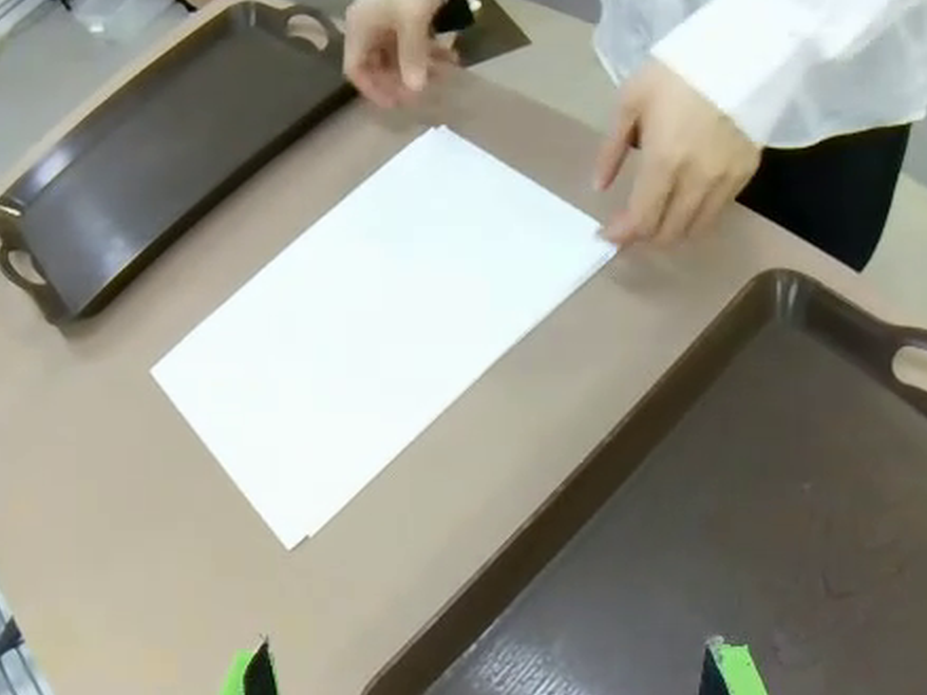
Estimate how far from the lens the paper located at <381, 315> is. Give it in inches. approximately 21.3 in
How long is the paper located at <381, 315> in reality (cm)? approximately 31.5 cm
